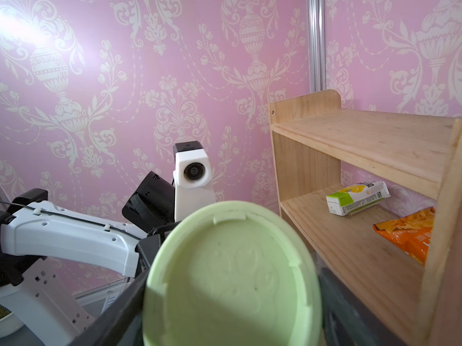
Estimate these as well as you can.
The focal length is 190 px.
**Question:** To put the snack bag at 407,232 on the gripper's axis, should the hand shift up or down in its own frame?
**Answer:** down

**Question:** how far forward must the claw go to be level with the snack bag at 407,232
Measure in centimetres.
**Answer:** about 20 centimetres

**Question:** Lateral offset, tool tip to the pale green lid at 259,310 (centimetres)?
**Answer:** right: 1 centimetre

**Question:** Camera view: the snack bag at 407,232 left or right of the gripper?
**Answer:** right

